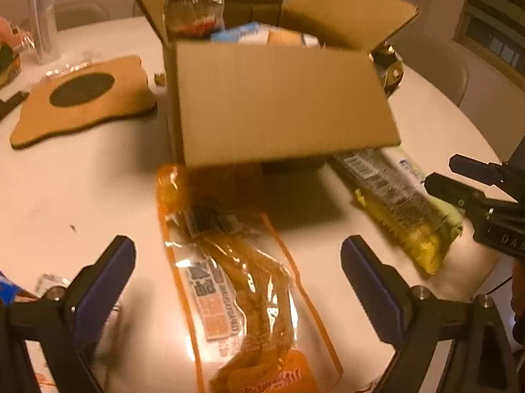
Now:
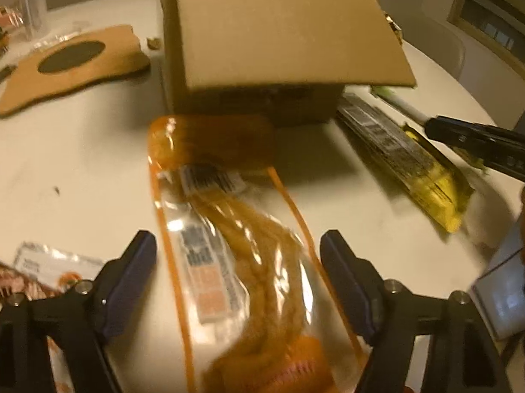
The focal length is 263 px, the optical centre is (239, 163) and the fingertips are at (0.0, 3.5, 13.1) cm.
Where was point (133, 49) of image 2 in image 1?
[141, 86]
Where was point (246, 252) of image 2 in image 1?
[243, 283]
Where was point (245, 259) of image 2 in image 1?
[243, 288]
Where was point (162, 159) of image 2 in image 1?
[168, 202]
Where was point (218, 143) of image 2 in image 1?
[217, 186]
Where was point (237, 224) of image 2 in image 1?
[235, 260]
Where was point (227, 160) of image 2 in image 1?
[225, 202]
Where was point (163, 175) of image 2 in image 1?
[170, 218]
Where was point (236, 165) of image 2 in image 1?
[233, 208]
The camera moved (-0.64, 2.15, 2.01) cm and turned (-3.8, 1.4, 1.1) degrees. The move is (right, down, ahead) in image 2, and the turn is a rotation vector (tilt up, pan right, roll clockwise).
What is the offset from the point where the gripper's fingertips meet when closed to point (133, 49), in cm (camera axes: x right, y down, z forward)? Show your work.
Same point in image 1: (141, 86)
Lens distortion: too large to triangulate
Depth ≈ 27.5 cm
Right of the camera ≈ -12.8 cm
Down from the camera ≈ -13.7 cm
Offset = (right, down, depth) − fingertips = (-12.8, -13.7, 27.5) − (0.0, 3.5, 13.1) = (-12.8, -17.2, 14.4) cm
Would closing now pinch that exact spot? no
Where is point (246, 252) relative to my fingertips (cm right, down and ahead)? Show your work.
Same point in image 1: (243, 283)
Lens distortion: too large to triangulate
Depth ≈ 12.5 cm
Right of the camera ≈ 0.3 cm
Down from the camera ≈ 4.4 cm
Offset = (right, down, depth) − fingertips = (0.3, 4.4, 12.5) − (0.0, 3.5, 13.1) = (0.3, 0.9, -0.6) cm
Would closing now pinch that exact spot? yes
